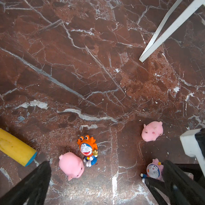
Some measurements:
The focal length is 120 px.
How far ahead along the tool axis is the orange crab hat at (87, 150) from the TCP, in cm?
Approximately 8.4 cm.

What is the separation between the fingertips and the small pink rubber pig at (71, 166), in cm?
Approximately 12.4 cm.

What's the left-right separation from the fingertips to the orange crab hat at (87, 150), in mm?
31 mm left.

